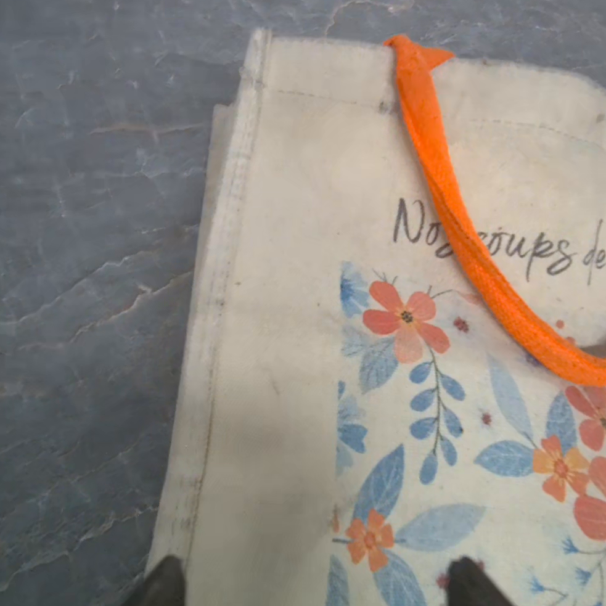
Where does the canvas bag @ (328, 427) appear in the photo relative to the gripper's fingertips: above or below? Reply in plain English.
The canvas bag @ (328, 427) appears above the gripper's fingertips in the photo.
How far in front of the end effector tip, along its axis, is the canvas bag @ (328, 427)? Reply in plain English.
Looks like 2.8 inches.
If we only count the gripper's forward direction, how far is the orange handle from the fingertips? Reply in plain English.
About 3.8 inches along the axis.
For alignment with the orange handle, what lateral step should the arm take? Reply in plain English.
4.7 inches to the right.
